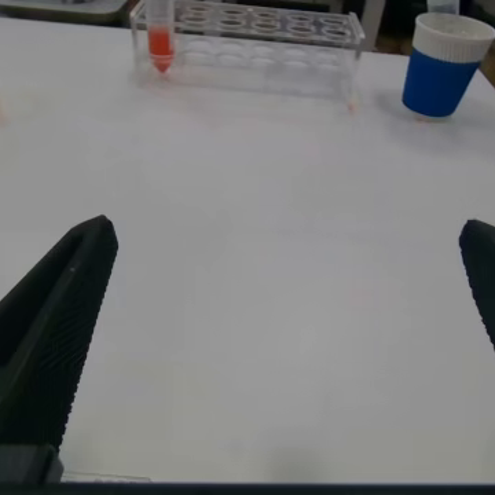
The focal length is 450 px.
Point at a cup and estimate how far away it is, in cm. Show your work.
Location: (453, 40)
Endpoints: (410, 60), (475, 72)
Apparent size = √((475 − 410)² + (72 − 60)²) = 66 px
Physical size ≈ 6.4 cm
Distance from the camera = focal length × physical size ÷ apparent size = 450 × 6.4 ÷ 66 = 43.6 cm
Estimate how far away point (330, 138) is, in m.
0.442
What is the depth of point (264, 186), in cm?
37.7
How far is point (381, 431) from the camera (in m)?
0.232
